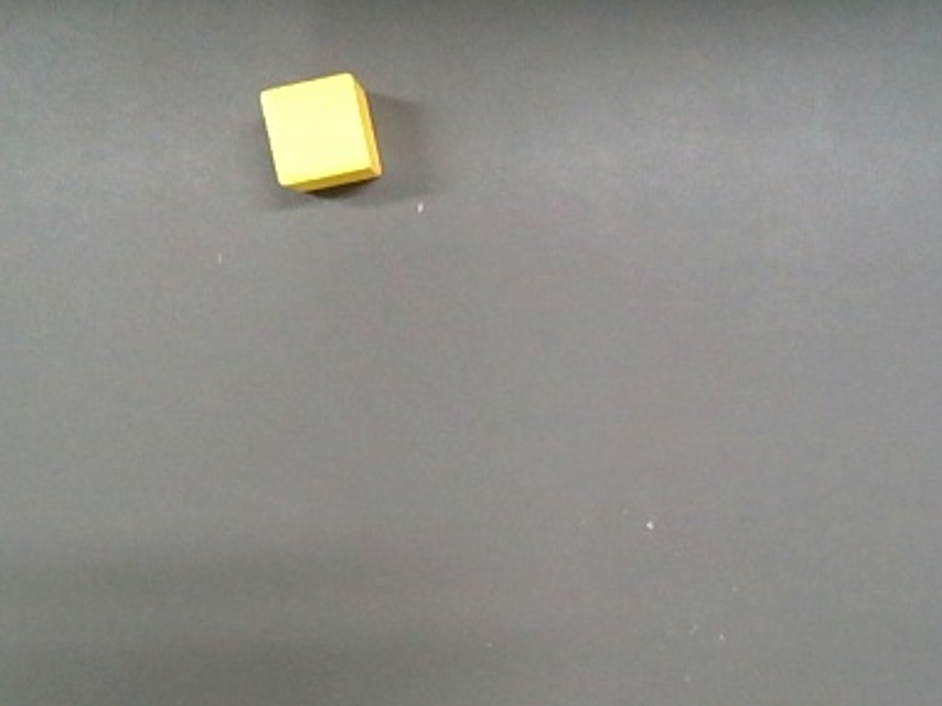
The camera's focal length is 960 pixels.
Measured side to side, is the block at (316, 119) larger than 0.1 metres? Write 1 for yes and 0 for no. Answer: 0
